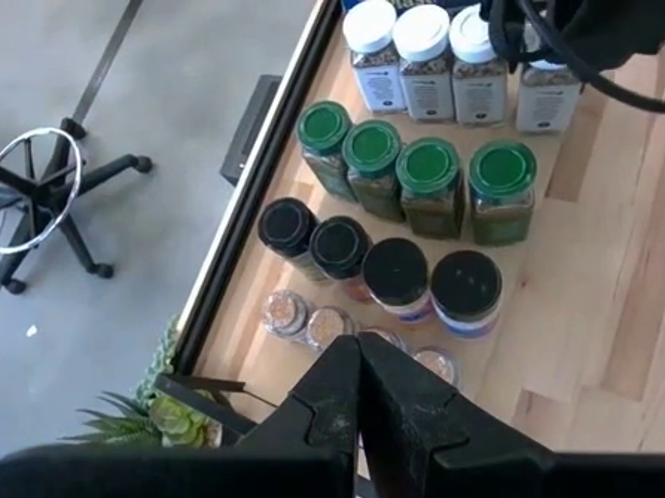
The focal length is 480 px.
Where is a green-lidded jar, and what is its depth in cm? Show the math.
Position in the image: (502, 173)
Edge pixels: (470, 193), (533, 193)
Span in pixels = 533 - 470 = 63 px
Actual span ≈ 4.1 cm
Distance = focal length · actual span / span in pixels = 480 · 4.1 / 63 = 31.2 cm
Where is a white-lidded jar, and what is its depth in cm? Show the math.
Position in the image: (383, 54)
Edge pixels: (351, 59), (397, 55)
Span in pixels = √((397 - 351)² + (59 - 55)²) = 46 px
Actual span ≈ 4.1 cm
Distance = focal length · actual span / span in pixels = 480 · 4.1 / 46 = 42.8 cm
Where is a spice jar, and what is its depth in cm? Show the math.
Position in the image: (429, 162)
Edge pixels: (402, 194), (460, 185)
Span in pixels = √((460 - 402)² + (194 - 185)²) = 59 px
Actual span ≈ 4.2 cm
Distance = focal length · actual span / span in pixels = 480 · 4.2 / 59 = 34.2 cm
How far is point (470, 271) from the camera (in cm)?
30.7
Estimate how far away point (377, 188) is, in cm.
37.8
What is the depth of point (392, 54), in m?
0.41
